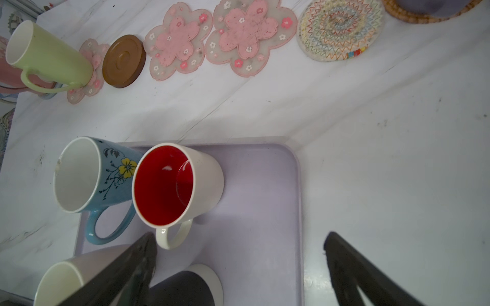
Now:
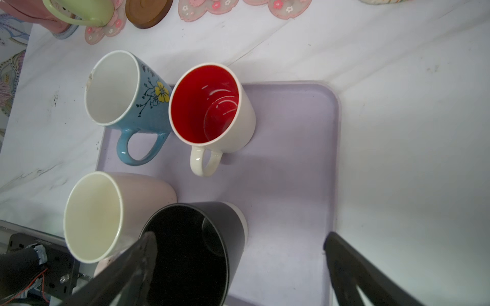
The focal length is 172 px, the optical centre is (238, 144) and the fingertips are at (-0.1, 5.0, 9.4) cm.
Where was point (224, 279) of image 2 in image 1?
out of view
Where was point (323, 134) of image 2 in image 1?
[287, 192]
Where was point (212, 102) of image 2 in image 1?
[181, 166]
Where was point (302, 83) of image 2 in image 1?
[263, 142]
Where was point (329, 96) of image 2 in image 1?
[289, 154]
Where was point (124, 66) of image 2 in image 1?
[87, 152]
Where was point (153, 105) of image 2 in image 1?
[118, 185]
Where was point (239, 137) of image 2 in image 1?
[206, 201]
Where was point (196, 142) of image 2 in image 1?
[160, 224]
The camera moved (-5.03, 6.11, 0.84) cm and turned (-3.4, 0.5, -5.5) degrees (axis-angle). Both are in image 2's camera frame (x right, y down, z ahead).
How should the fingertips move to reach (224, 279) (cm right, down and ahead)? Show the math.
In image 1: out of view, so can't triangulate
Estimated depth ≈ 18.1 cm
Right of the camera ≈ -1.5 cm
Down from the camera ≈ 13.3 cm
Offset = (right, down, depth) − fingertips = (-1.5, 13.3, 18.1) − (-0.1, 5.0, 9.4) = (-1.4, 8.3, 8.7) cm
Would the fingertips close on that exact spot? no
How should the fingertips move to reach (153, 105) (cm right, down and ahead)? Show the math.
In image 1: (118, 185)
Lens distortion: small, but non-square pixels can throw off triangulation
Estimated depth ≈ 19.7 cm
Right of the camera ≈ -9.8 cm
Down from the camera ≈ -4.1 cm
Offset = (right, down, depth) − fingertips = (-9.8, -4.1, 19.7) − (-0.1, 5.0, 9.4) = (-9.7, -9.1, 10.3) cm
Would the fingertips close on that exact spot? no
